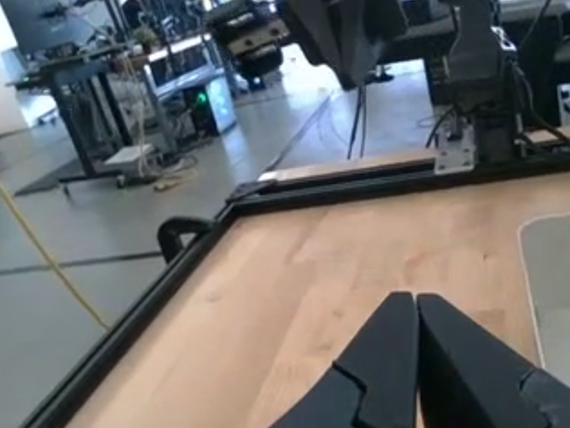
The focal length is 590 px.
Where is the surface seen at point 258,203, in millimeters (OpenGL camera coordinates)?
(-33, 15, -820)

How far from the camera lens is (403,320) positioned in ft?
0.30

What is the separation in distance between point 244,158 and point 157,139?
0.96 m

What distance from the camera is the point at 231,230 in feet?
2.60

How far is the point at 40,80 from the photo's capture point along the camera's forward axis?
13.448 ft

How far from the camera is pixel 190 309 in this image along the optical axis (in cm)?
61.6

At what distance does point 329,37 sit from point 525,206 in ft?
1.21

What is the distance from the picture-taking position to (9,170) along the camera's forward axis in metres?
5.51

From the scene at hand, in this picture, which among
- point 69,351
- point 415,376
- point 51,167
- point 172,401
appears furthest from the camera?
point 51,167

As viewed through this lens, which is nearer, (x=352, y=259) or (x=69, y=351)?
(x=352, y=259)

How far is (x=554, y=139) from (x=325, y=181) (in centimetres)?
31.6

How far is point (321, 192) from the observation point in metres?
0.79

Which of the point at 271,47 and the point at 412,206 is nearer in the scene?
the point at 271,47

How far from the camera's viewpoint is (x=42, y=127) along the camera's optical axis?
5925 millimetres

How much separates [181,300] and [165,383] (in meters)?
0.14

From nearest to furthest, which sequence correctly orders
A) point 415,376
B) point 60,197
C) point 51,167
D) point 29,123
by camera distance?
point 415,376, point 60,197, point 51,167, point 29,123

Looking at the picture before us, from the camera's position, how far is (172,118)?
16.370ft

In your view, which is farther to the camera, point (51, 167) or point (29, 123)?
point (29, 123)

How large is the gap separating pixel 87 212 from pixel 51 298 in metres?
1.23

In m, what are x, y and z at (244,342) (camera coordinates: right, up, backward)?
(-0.034, -0.114, -0.528)

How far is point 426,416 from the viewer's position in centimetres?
9.0

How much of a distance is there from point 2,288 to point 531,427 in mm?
3527

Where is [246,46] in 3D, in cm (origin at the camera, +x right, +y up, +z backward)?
(-2.5, 11.5, -41.0)
